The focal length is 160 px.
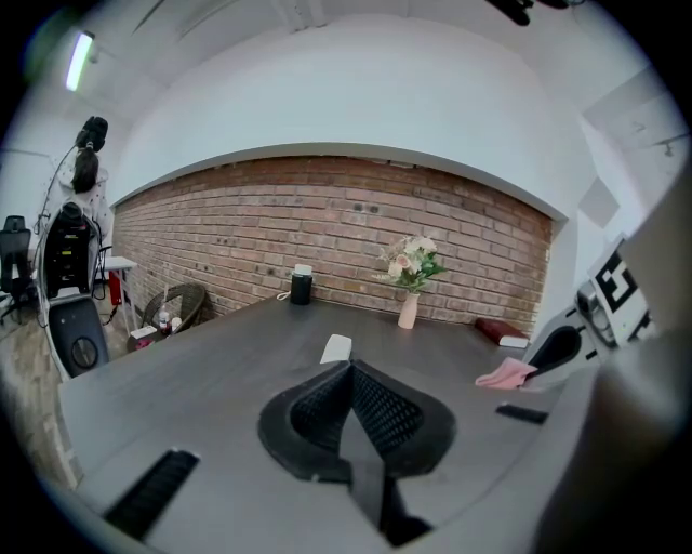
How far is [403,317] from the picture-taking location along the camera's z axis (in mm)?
565

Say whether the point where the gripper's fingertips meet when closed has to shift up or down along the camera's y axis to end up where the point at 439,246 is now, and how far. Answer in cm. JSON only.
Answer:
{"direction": "up", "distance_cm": 19.6}

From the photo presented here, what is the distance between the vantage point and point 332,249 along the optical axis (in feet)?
2.366

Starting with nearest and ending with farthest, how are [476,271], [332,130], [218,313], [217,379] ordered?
[217,379] < [332,130] < [476,271] < [218,313]

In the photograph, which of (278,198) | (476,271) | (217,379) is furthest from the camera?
(278,198)

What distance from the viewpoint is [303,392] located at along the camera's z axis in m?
0.066

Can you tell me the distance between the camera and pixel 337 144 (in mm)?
544

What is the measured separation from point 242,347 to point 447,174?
0.983m

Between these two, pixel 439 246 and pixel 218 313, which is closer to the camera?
pixel 439 246

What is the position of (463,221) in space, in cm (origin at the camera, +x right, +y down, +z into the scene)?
(51.9, -26.1, 63.3)

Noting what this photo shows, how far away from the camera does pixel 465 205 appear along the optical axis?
2.039 feet

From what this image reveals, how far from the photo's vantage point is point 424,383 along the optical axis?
279mm

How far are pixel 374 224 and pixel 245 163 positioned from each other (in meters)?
0.823

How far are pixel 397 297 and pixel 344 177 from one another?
59.6 centimetres

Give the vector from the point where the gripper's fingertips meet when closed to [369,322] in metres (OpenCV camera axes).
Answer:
(0.062, 0.107, 0.458)

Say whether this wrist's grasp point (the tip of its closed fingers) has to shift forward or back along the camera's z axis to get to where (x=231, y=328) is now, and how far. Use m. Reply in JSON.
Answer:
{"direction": "forward", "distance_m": 0.248}

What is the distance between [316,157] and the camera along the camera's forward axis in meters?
0.680

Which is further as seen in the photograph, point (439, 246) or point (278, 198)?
point (278, 198)

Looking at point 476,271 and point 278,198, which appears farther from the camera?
point 278,198

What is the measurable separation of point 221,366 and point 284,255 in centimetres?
59.4

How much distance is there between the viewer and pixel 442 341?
1.572 feet

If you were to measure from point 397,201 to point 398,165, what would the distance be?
0.593 feet

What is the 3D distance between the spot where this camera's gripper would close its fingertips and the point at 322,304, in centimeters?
59.8

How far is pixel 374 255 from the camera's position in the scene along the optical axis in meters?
0.702

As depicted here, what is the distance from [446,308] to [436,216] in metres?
0.421

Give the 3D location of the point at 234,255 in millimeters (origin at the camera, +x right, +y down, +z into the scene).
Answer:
(-642, -125, 790)

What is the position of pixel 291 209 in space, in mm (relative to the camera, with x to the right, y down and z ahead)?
(-281, -333, 725)
